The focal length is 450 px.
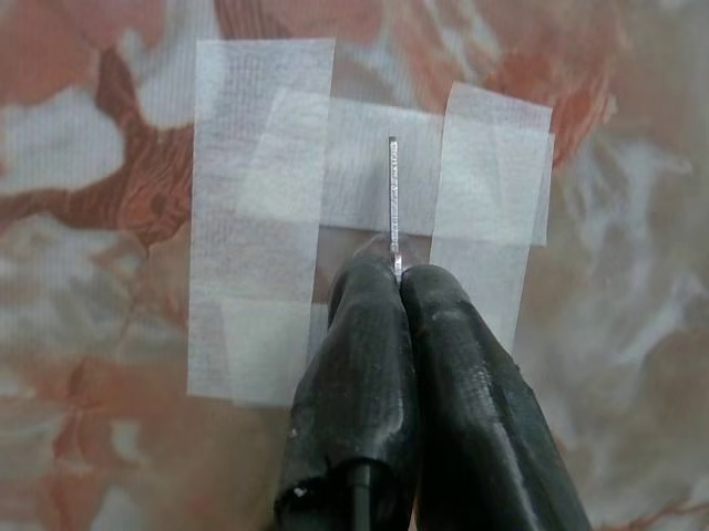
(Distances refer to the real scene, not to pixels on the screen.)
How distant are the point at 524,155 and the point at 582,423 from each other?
102 millimetres

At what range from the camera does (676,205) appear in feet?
0.49

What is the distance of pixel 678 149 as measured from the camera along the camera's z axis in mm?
144

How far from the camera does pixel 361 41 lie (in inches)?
4.55

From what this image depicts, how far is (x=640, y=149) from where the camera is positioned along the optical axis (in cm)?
14.1

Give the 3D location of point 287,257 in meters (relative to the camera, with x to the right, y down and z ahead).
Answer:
(-0.018, -0.001, 0.124)

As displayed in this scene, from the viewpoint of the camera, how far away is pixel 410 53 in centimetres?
11.9

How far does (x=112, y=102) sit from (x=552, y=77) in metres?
0.12

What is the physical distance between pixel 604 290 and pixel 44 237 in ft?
0.55

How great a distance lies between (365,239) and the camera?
12.7 centimetres

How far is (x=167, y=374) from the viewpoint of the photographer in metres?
0.12

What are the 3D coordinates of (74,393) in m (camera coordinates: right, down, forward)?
(-0.075, 0.036, 0.121)

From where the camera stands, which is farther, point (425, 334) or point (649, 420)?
point (649, 420)

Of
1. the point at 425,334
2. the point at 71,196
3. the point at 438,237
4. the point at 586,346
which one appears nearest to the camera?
the point at 425,334

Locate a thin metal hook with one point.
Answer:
(393, 199)

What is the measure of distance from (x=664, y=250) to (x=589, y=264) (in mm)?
30

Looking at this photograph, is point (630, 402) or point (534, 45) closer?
point (534, 45)

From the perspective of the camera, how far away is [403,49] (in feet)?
0.39
